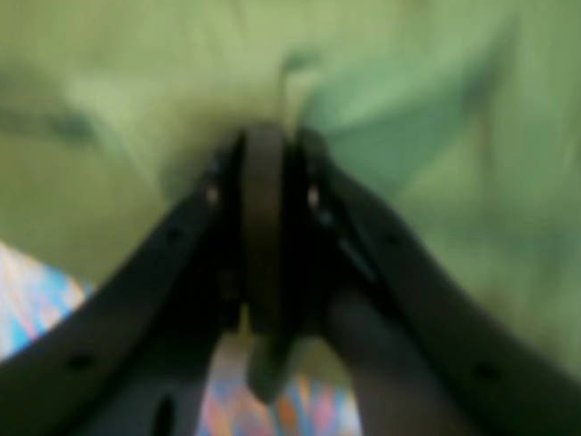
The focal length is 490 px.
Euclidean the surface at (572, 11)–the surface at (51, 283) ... 287 millimetres
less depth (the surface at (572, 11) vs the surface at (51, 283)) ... The surface at (572, 11)
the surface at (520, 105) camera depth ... 208 millimetres
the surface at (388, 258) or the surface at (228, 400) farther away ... The surface at (228, 400)
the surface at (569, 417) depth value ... 52 millimetres
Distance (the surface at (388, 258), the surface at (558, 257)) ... 150 millimetres
